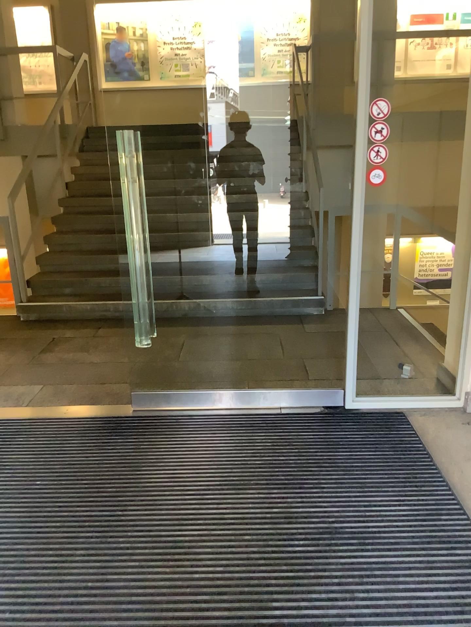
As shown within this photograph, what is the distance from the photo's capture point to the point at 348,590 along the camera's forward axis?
1.74 metres

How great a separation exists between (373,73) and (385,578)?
2200 millimetres

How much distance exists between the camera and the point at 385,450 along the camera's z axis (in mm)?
2541

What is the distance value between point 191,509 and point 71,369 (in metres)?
1.79

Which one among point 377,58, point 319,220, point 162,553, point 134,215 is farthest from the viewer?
point 319,220

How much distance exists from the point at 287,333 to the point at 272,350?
43 cm

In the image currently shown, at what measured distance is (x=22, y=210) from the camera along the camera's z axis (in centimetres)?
466

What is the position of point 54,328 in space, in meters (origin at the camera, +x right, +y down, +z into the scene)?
(-1.56, 0.19, 4.52)

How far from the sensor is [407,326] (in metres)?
4.36

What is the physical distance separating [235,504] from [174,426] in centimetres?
76

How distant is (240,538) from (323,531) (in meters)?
0.32

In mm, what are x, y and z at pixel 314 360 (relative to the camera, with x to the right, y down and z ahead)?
(558, 375, 3658)

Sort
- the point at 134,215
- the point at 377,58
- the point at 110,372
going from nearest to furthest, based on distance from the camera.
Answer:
the point at 377,58 < the point at 134,215 < the point at 110,372

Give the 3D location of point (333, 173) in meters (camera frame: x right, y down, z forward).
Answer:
(0.86, -1.16, 4.53)

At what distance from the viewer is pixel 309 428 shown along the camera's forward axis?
279cm

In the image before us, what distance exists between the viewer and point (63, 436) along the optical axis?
2770 millimetres

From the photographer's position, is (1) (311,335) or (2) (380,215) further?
(2) (380,215)

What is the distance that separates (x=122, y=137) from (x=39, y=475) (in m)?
1.69

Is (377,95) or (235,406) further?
(235,406)

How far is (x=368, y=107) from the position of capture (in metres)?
2.56

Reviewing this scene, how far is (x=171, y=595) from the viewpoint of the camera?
174 cm

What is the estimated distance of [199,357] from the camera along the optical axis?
3719mm

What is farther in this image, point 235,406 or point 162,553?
point 235,406
